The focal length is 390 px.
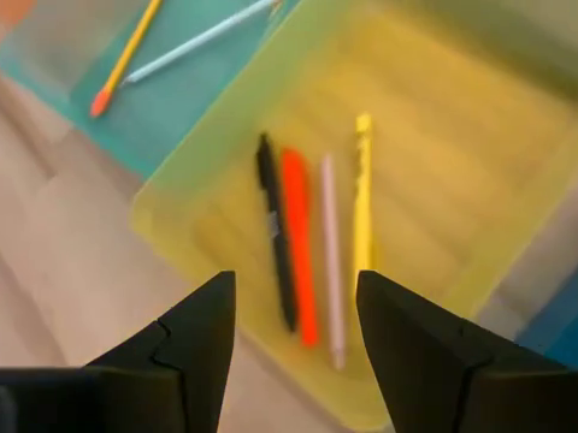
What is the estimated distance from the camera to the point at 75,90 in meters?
0.35

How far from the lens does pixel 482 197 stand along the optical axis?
26.8 centimetres

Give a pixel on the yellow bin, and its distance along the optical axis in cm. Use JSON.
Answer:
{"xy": [449, 143], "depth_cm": 28.2}

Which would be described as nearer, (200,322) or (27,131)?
(200,322)

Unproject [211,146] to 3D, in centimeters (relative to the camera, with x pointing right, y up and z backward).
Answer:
(-5.5, 5.0, -27.3)

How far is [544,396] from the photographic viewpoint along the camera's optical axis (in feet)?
0.16

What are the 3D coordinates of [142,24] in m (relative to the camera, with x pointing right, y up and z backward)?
(-0.137, 0.179, -0.355)

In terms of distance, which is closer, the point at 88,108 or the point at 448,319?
the point at 448,319

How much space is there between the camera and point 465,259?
0.853ft

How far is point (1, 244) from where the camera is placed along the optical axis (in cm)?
32.3

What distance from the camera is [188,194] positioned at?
0.28 m

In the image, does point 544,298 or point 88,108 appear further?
point 88,108

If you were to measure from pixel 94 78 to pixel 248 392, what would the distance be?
0.31 m

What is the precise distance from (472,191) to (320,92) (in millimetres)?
134

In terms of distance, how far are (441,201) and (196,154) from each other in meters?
0.17

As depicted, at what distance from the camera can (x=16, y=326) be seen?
0.983ft

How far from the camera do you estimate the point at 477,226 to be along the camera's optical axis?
264 millimetres
